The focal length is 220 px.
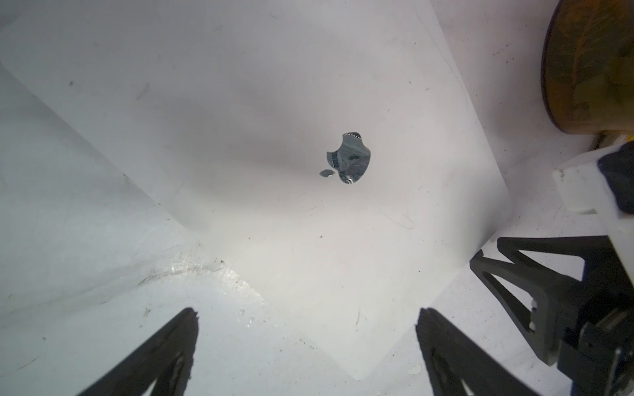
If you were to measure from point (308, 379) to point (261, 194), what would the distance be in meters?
0.159

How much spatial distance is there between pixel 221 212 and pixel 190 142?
43 mm

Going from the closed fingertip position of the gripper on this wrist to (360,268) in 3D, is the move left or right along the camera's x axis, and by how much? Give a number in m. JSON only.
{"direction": "right", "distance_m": 0.038}

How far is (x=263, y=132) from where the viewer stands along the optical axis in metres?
0.139

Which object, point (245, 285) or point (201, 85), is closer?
point (201, 85)

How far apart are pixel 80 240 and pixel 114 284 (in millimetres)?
31

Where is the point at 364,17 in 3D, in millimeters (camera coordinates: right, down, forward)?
(35, -110, 147)

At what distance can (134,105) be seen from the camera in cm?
12.1

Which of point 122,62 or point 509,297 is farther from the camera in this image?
point 509,297

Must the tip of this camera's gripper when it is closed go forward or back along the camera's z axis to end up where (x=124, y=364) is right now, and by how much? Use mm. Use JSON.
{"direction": "back", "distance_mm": 31}

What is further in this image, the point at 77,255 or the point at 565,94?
the point at 565,94

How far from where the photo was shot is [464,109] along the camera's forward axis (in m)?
0.185

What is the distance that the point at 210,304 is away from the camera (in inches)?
6.09

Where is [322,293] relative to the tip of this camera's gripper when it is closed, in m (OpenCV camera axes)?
(0.008, 0.020, 0.075)

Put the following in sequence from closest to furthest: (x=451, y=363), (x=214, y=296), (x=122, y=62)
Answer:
(x=451, y=363) → (x=122, y=62) → (x=214, y=296)

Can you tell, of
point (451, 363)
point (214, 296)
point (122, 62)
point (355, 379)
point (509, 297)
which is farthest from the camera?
point (355, 379)

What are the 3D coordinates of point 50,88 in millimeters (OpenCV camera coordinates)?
(-131, -50, 111)

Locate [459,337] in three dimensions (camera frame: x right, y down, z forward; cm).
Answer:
(5.0, 4.5, 7.6)

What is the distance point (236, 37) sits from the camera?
0.130 m

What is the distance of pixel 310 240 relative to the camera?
158 millimetres

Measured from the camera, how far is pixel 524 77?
204 mm

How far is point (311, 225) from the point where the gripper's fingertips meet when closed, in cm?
6.8

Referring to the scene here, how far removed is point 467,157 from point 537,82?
0.347 ft

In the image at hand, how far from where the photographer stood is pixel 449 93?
0.177 metres

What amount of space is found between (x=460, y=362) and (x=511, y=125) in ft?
0.739

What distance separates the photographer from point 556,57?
0.647 feet

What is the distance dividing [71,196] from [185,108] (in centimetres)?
7.7
